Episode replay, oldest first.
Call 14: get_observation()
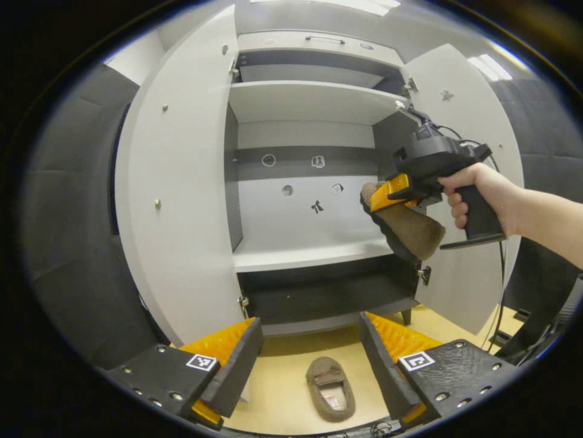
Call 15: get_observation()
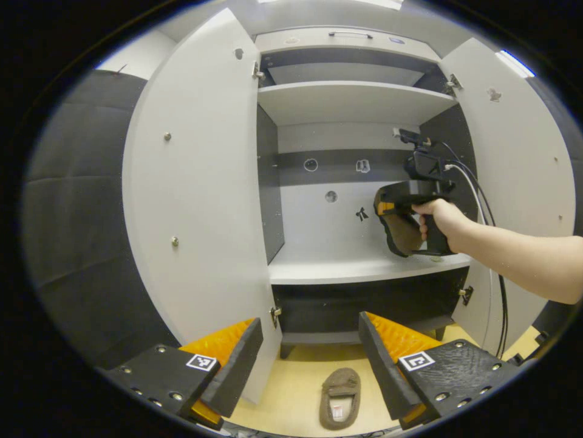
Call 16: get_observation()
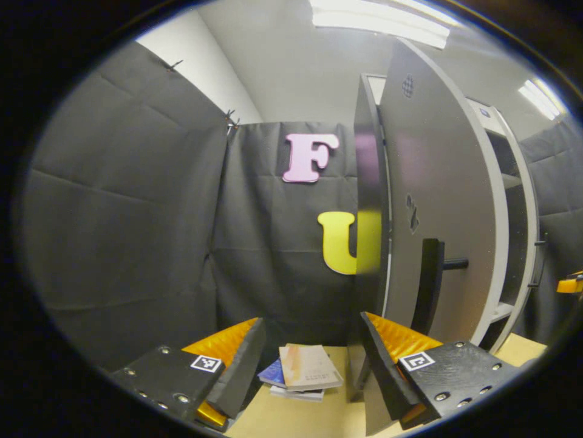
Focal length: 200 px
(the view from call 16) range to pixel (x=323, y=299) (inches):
32.3
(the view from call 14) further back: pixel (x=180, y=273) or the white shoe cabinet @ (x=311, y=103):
white shoe cabinet @ (x=311, y=103)
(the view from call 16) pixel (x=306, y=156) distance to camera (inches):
38.6
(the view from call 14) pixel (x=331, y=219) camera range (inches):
24.9
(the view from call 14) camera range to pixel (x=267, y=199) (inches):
24.0
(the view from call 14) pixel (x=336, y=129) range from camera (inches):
23.3
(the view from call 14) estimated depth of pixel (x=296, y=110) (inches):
19.9
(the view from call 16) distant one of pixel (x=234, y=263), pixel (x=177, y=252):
pixel (x=234, y=263)
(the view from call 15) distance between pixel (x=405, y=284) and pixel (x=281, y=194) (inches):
21.7
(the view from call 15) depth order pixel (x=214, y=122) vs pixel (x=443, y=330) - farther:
pixel (x=443, y=330)
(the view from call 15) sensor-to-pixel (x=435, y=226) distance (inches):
10.1
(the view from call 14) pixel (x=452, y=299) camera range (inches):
11.8
